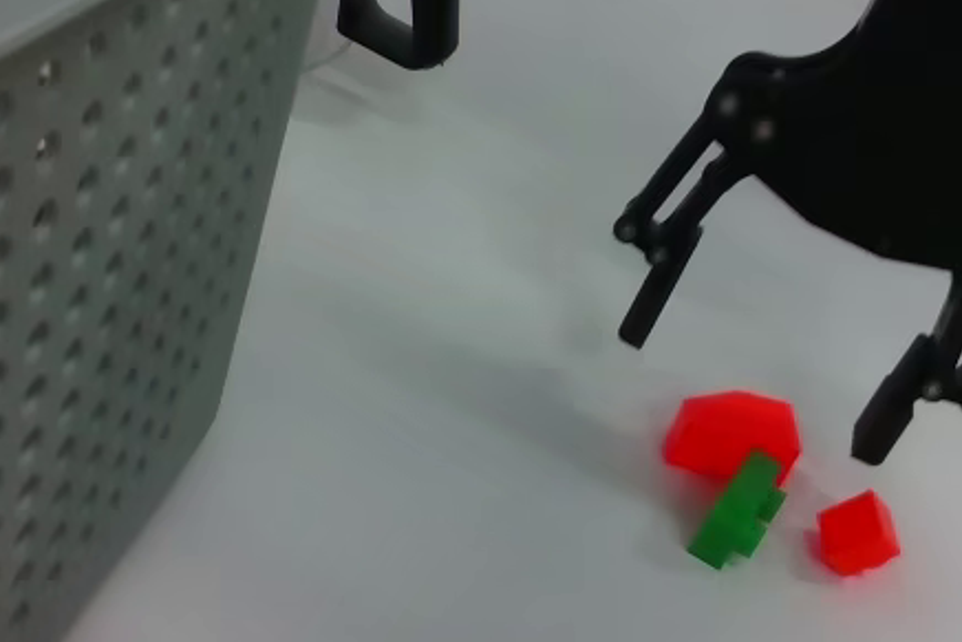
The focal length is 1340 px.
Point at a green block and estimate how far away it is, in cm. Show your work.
Pixel: (733, 530)
Edges: (720, 499), (767, 528)
Size in the image = √((767 - 720)² + (528 - 499)²) = 55 px
Actual size ≈ 1.3 cm
Distance from the camera = focal length · actual size / size in the image = 1340 · 1.3 / 55 = 31.7 cm
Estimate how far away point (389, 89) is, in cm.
46.3
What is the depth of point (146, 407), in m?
0.24
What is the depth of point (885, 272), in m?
0.45
